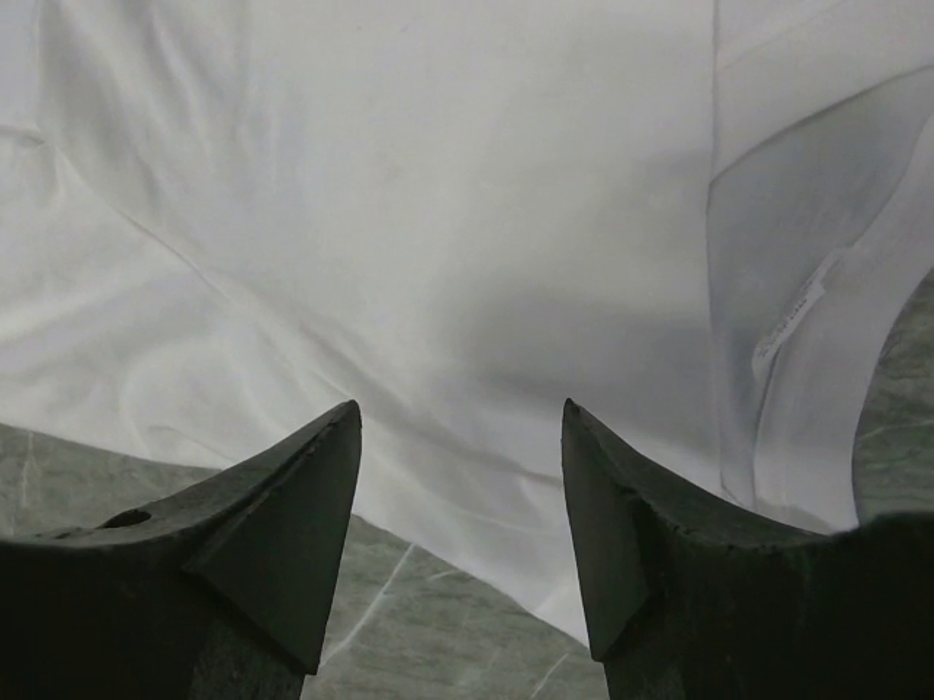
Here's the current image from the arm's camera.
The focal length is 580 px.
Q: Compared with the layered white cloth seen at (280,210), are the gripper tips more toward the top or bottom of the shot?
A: Bottom
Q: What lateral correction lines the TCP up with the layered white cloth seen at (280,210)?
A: Left 0.06m
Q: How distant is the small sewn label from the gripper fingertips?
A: About 0.11m
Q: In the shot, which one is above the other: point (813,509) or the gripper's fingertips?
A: The gripper's fingertips
